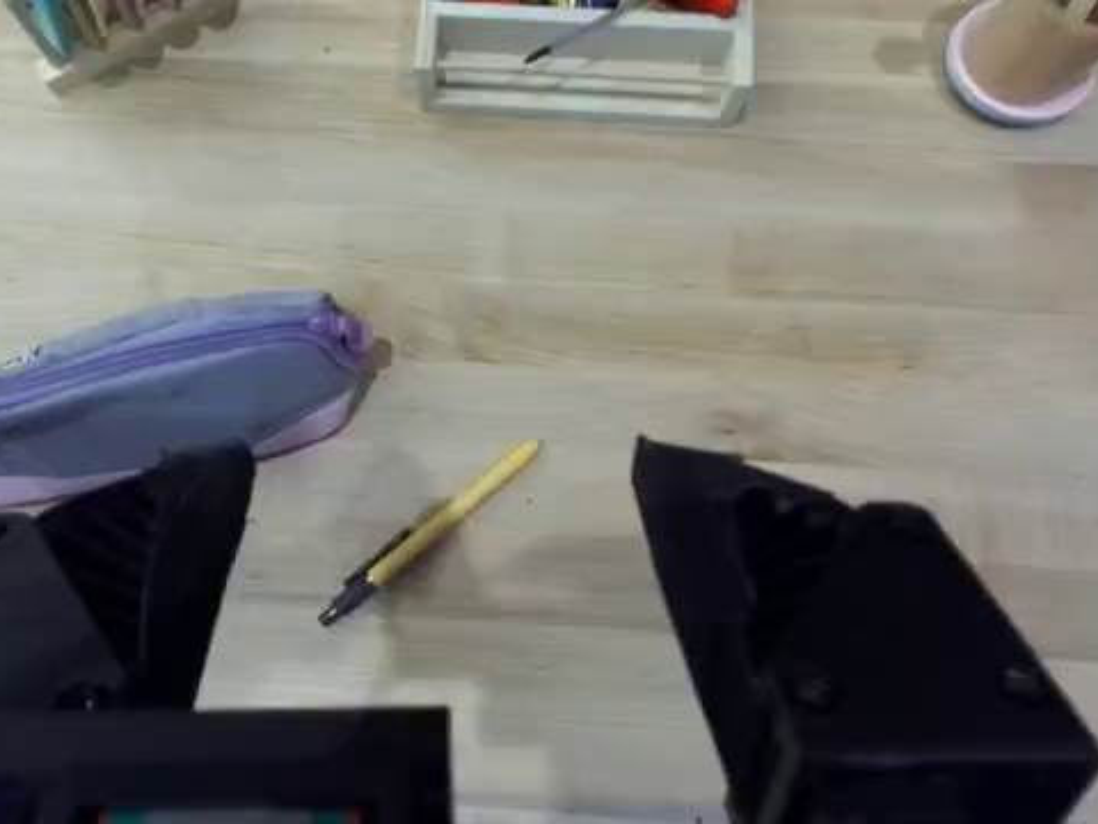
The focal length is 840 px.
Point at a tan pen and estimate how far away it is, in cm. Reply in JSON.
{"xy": [433, 532], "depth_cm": 43.4}
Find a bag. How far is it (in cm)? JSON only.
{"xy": [133, 390], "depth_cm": 37.1}
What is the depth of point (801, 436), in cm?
44.6
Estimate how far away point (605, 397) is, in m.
0.46
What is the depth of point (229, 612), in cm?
43.7
